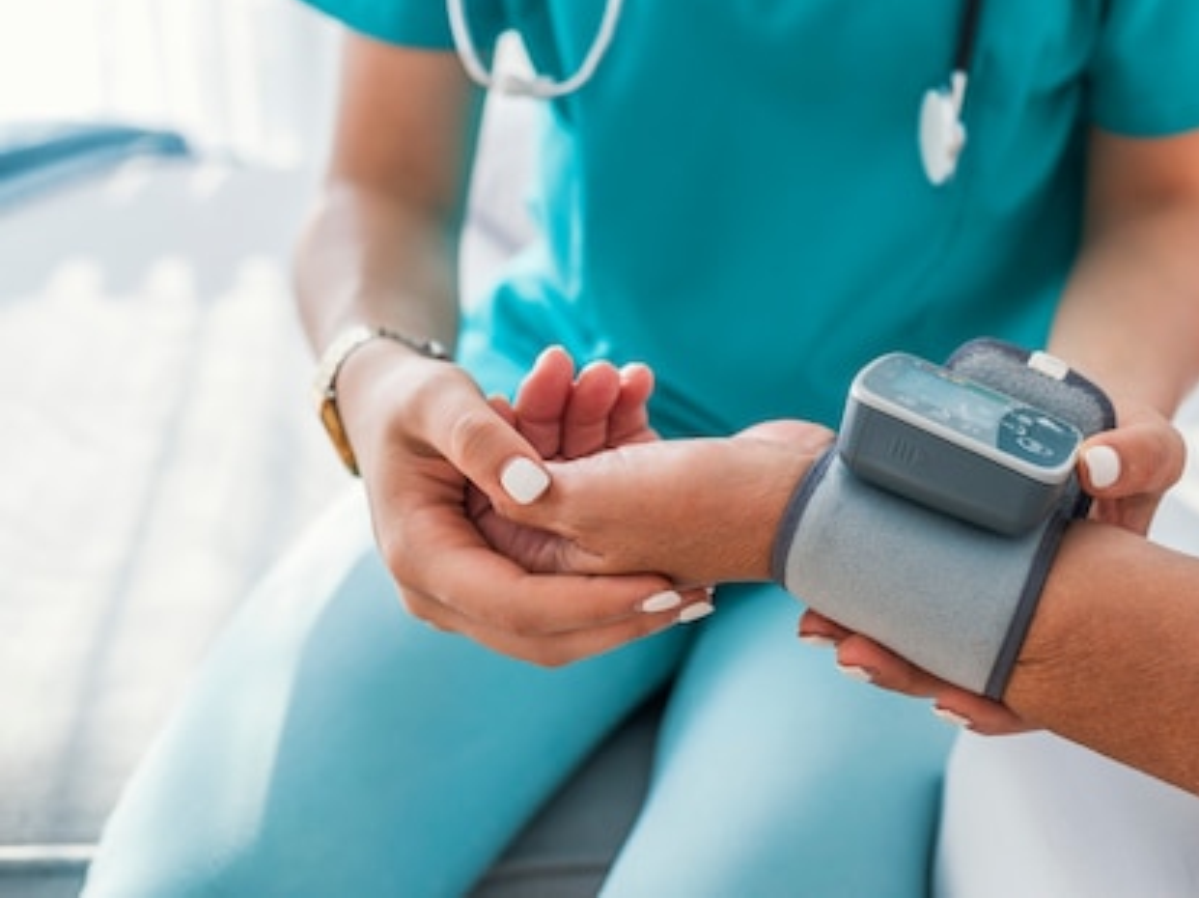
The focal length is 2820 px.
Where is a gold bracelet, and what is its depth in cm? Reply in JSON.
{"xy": [340, 363], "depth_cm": 97.7}
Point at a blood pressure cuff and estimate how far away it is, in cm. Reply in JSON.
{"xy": [931, 548], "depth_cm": 81.9}
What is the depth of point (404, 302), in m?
1.03
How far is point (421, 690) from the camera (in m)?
0.95
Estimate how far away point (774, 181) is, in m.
1.02
